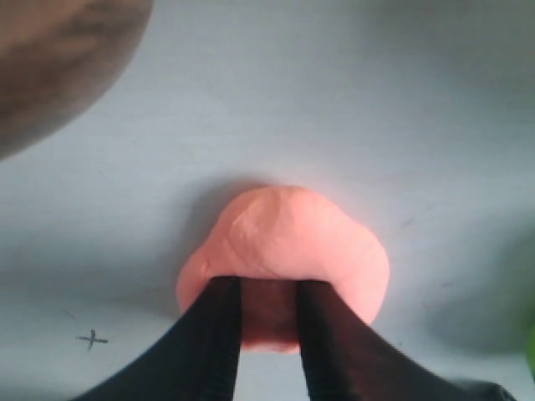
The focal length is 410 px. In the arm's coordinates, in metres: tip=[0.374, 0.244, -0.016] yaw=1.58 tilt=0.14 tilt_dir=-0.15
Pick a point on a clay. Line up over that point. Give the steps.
Clay: at (279, 236)
Where the gripper would land: (271, 299)
Gap right in the picture ≈ 0.001 m
Gap up in the picture ≈ 0.023 m
Picture right, in the arm's axes = (cos(yaw), sin(yaw)) = (cos(1.58), sin(1.58)) = (-0.009, 1.000)
Picture up, in the arm's axes = (-sin(yaw), cos(yaw)) = (-1.000, -0.009)
Move = gap right · picture right + gap up · picture up = 0.001 · (-0.009, 1.000) + 0.023 · (-1.000, -0.009) = (-0.023, 0.001) m
Goal = tip + move = (0.374, 0.244) + (-0.023, 0.001) = (0.351, 0.245) m
Length of the move = √((-0.023)² + 0.001²) = 0.023 m
Lined up before the move (within 0.02 m)? 0.023 ≥ 0.02, so no
